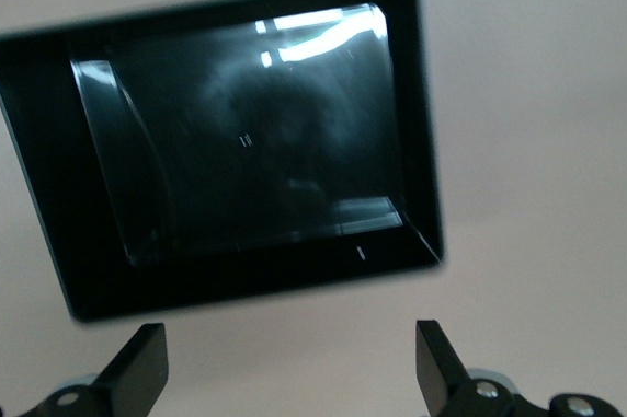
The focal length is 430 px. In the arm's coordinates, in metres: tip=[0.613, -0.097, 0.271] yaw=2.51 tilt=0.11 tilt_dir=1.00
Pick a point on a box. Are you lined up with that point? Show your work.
Box: at (34, 168)
Spot straight below the gripper: (304, 172)
Error right in the image ≈ -0.223 m
Error up in the image ≈ 0.025 m
Image right, in the arm's axes = (cos(yaw), sin(yaw)) = (cos(2.51), sin(2.51)) = (-0.807, 0.590)
Image up, in the arm's axes = (-sin(yaw), cos(yaw)) = (-0.590, -0.807)
Move = error right * image right + error up * image up = -0.223 * (-0.807, 0.590) + 0.025 * (-0.590, -0.807) = (0.165, -0.152) m
Goal = tip + move = (0.613, -0.097) + (0.165, -0.152) = (0.778, -0.249) m
Distance to move = sqrt(0.165^2 + (-0.152)^2) = 0.224 m
Lined up (within 0.02 m)? 0.224 >= 0.02, so no
